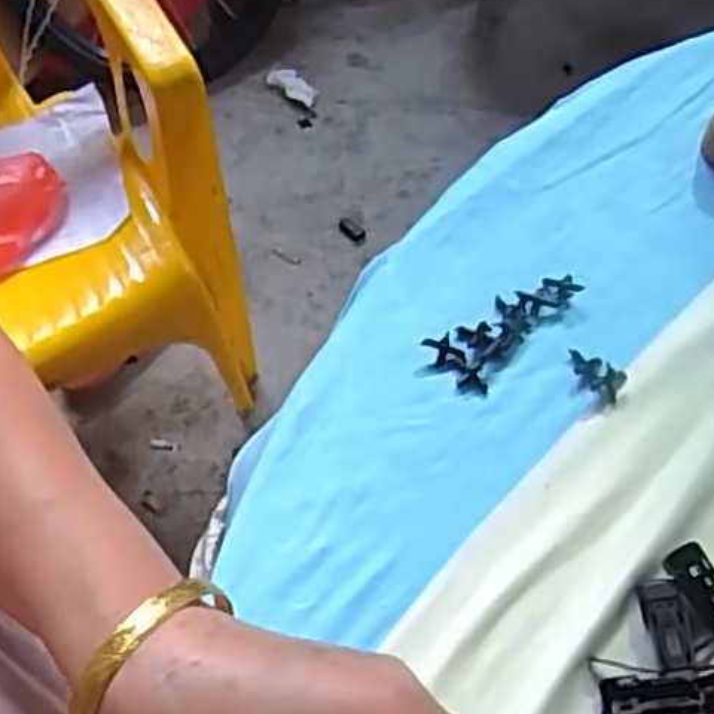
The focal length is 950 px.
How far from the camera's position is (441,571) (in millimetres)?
500

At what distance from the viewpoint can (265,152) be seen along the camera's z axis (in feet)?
5.60

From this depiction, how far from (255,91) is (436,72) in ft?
1.13

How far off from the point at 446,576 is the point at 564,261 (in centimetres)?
21.1

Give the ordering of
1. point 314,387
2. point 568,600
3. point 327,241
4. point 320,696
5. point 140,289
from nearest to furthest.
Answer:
point 320,696
point 568,600
point 314,387
point 140,289
point 327,241

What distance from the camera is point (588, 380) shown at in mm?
546

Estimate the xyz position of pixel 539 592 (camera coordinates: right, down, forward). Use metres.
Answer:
(0.096, 0.124, 0.493)

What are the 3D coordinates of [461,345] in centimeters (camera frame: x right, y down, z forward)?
(6.2, -0.6, 55.8)

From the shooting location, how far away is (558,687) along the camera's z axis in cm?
46.6

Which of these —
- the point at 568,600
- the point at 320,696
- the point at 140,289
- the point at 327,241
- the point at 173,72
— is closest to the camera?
the point at 320,696

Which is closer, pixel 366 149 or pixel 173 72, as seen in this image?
pixel 173 72

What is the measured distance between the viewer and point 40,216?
1.13 meters

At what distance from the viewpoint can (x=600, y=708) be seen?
0.46 meters

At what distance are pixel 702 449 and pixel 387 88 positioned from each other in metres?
1.40

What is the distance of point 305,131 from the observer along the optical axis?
1740 millimetres

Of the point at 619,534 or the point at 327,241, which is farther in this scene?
the point at 327,241

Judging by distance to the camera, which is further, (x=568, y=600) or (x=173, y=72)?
(x=173, y=72)

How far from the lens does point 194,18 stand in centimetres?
179.7

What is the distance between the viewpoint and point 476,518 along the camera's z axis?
1.690ft

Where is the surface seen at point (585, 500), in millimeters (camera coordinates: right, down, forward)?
(125, 79, 515)

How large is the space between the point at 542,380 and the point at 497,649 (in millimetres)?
158

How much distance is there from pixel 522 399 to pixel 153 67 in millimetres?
625

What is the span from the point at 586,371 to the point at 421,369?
9.6cm
